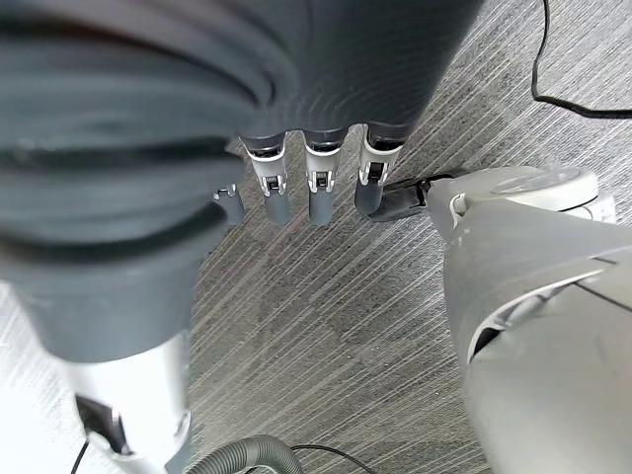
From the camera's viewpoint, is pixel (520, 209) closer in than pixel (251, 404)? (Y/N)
Y
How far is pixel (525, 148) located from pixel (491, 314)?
around 520 millimetres
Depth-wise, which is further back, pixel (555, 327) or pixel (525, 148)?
pixel (525, 148)
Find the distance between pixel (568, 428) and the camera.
around 100 millimetres
